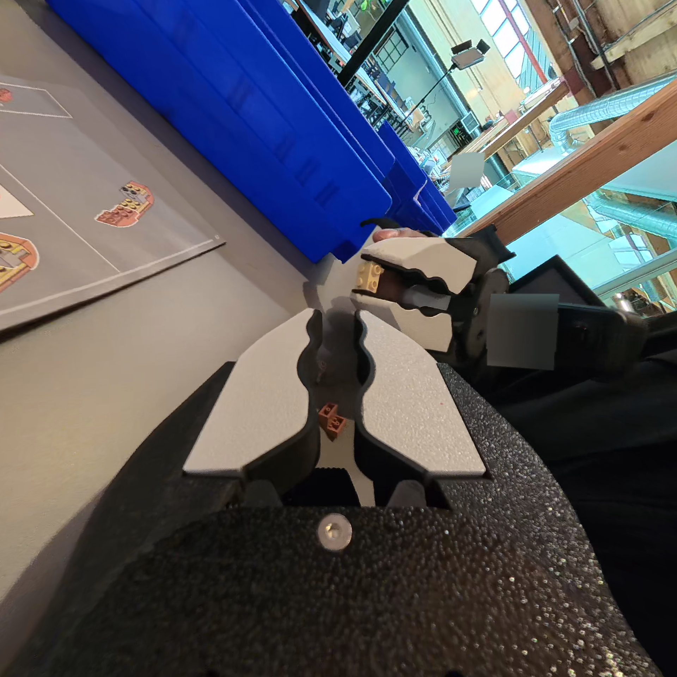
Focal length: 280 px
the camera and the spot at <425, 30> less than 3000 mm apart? Nope.
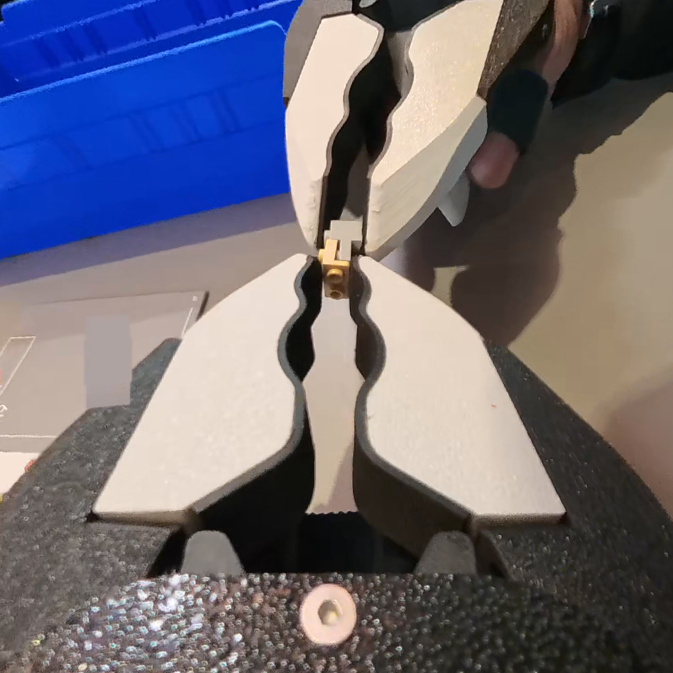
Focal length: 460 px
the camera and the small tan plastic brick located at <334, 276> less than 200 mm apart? Yep.
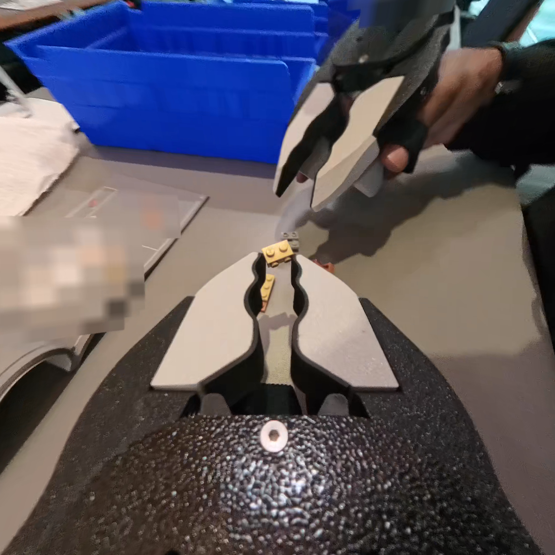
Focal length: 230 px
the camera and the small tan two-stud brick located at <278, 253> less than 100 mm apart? Nope.
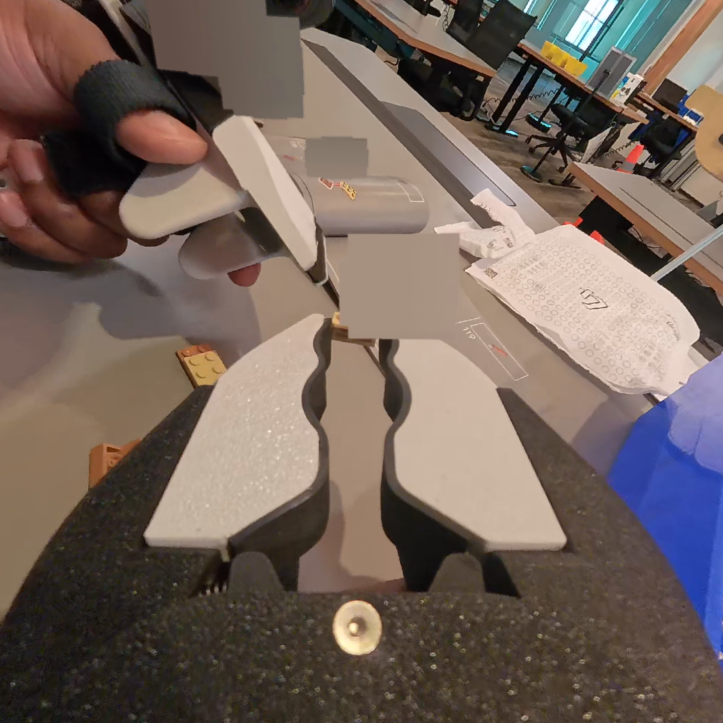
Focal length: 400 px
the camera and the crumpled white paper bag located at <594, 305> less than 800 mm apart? Yep.
